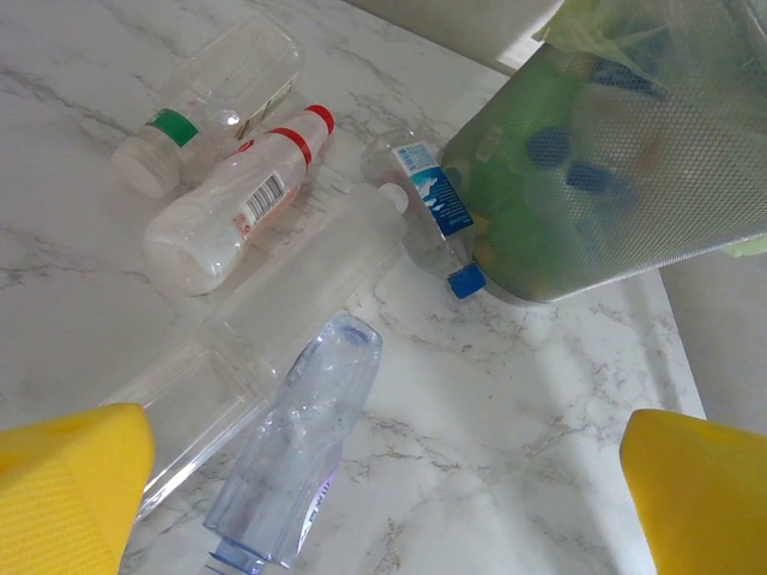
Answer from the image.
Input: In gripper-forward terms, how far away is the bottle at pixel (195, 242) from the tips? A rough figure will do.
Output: About 18 cm
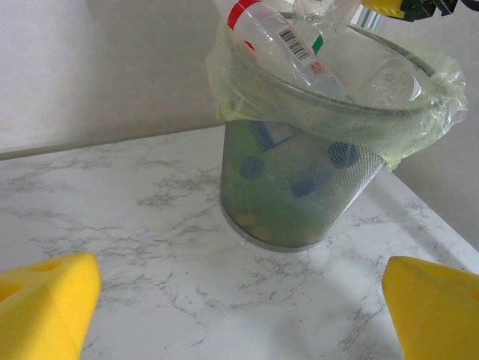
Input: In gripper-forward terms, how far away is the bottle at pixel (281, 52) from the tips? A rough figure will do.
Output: About 27 cm
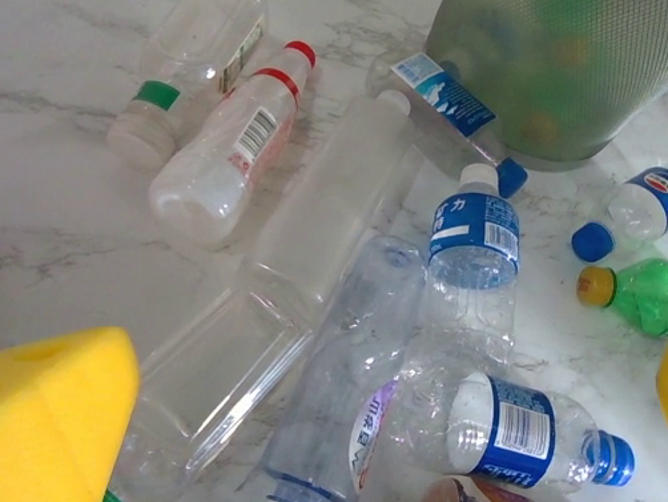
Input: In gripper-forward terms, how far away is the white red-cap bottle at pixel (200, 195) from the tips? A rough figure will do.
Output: About 20 cm
